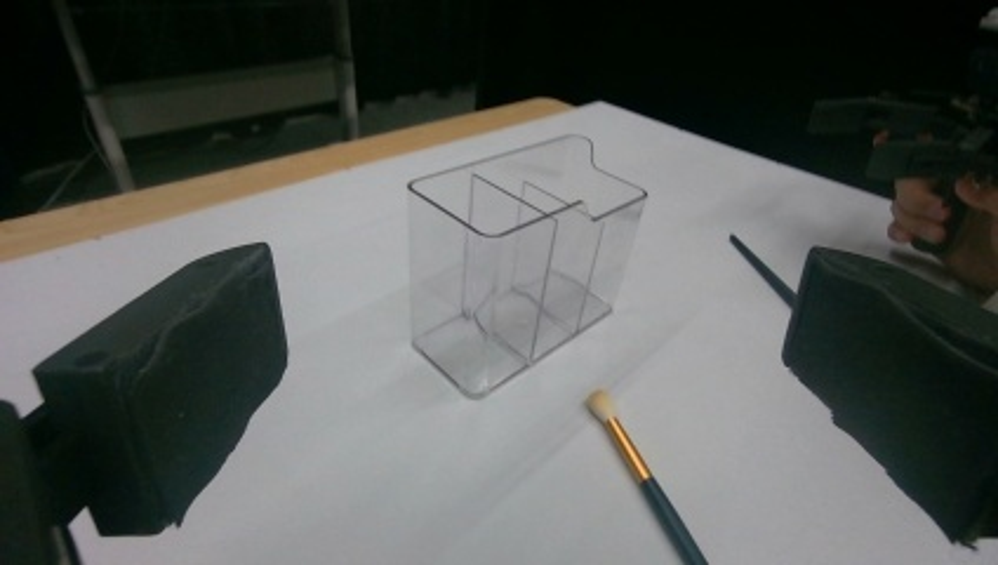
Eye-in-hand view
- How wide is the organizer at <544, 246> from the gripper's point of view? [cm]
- 13.3 cm
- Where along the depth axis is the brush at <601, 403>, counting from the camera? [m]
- 0.267 m
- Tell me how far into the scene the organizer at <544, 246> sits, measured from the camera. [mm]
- 239 mm
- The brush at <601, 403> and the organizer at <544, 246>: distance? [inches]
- 3.6 in
